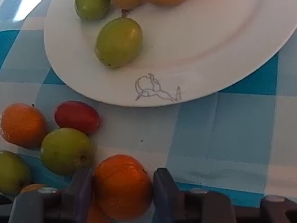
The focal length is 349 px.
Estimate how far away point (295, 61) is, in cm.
18.8
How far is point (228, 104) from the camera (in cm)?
19.3
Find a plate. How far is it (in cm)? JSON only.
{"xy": [257, 23], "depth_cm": 20.0}
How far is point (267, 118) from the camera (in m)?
0.179
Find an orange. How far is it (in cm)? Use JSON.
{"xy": [123, 185], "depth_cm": 13.2}
